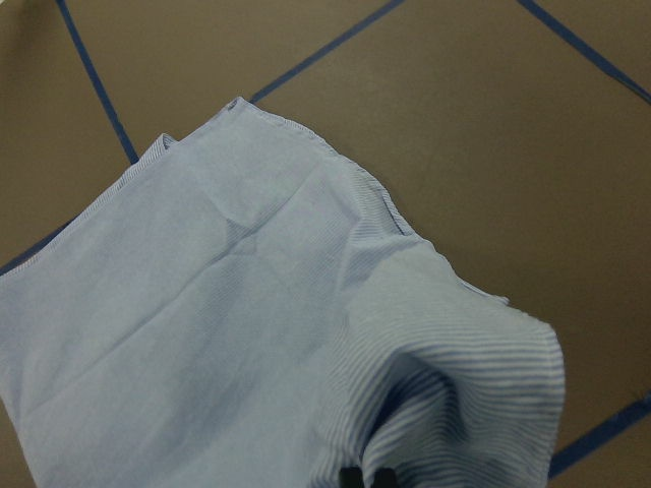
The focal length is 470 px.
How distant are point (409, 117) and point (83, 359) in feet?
1.17

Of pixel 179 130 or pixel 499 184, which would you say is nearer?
pixel 499 184

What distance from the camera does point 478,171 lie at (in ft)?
1.25

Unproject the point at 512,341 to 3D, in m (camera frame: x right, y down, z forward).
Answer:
(0.060, 0.032, 0.152)

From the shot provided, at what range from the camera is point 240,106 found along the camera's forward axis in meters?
0.46

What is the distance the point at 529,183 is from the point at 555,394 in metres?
0.26

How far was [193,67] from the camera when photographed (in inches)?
20.13

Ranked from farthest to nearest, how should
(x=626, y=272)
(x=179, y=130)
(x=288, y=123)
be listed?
(x=179, y=130) > (x=288, y=123) > (x=626, y=272)

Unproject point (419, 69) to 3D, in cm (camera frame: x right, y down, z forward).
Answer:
(8.5, -15.9, 43.2)

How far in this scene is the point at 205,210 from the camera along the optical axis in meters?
0.43

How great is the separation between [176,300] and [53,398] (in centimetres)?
13.4

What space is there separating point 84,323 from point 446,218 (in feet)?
1.08

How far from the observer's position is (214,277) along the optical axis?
404mm

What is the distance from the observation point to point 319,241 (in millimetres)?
390

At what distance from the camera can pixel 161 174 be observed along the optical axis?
45.5cm

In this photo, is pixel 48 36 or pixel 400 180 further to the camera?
pixel 48 36

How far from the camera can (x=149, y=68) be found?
530 mm

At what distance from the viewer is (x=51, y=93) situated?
560 millimetres

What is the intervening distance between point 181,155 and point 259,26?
17.0 cm

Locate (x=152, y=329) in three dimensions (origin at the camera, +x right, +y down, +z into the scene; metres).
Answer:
(-0.149, 0.075, 0.402)

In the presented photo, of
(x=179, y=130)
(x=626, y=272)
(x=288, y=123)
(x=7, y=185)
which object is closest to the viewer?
(x=626, y=272)

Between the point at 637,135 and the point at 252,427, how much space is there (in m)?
0.37

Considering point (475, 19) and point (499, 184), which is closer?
point (499, 184)
